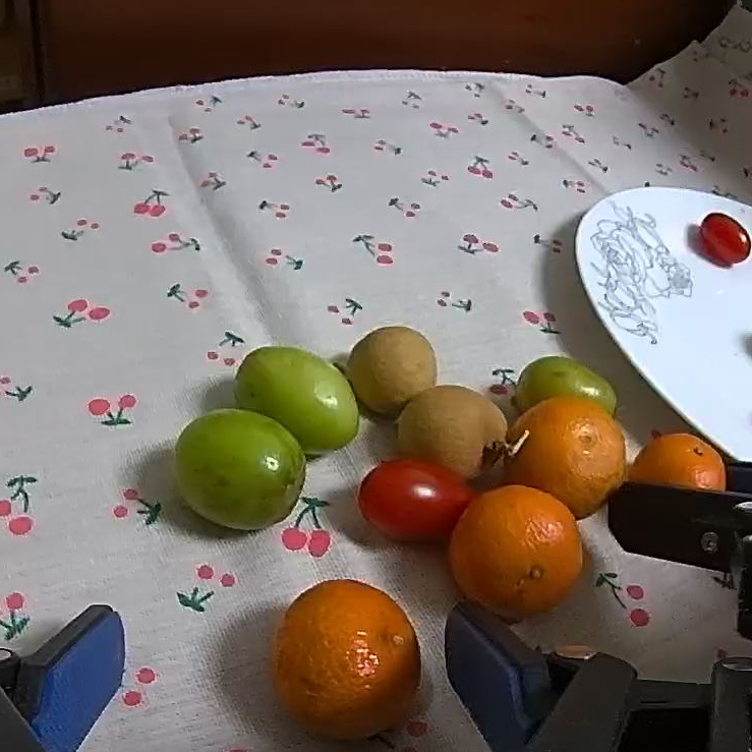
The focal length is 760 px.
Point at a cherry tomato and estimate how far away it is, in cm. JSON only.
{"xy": [410, 502], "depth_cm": 18.3}
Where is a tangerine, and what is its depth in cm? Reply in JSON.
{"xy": [342, 648], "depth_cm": 14.6}
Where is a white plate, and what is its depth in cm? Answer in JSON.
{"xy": [693, 323], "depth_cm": 26.6}
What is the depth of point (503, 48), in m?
0.416
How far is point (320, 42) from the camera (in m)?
0.397
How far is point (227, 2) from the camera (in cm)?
36.7
